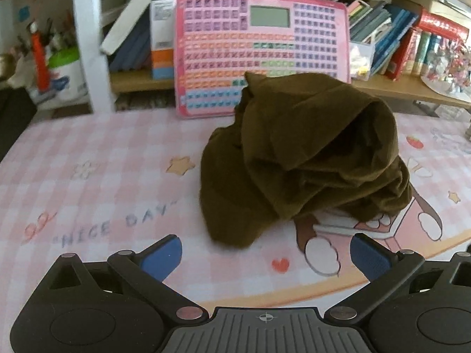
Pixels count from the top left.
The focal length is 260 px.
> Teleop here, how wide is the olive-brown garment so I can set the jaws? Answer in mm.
Approximately 138 millimetres
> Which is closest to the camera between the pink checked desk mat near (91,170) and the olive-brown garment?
The olive-brown garment
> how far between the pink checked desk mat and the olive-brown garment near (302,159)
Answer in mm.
Approximately 277 millimetres
